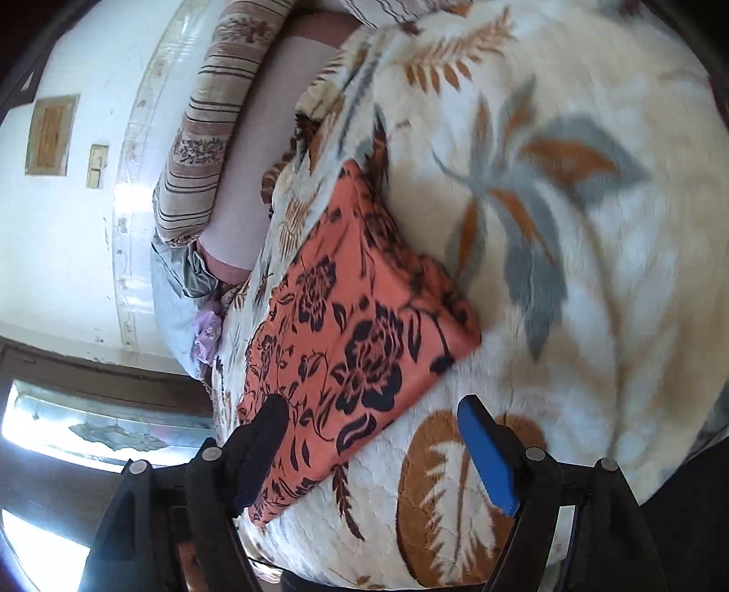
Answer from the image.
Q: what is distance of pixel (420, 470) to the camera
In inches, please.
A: 6.2
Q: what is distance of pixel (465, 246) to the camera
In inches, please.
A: 5.9
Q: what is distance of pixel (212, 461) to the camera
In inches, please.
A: 2.5
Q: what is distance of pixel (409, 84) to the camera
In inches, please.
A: 8.3
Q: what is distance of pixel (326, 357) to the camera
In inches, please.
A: 8.9
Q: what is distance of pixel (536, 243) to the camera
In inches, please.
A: 4.3
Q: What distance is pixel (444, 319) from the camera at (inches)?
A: 5.1
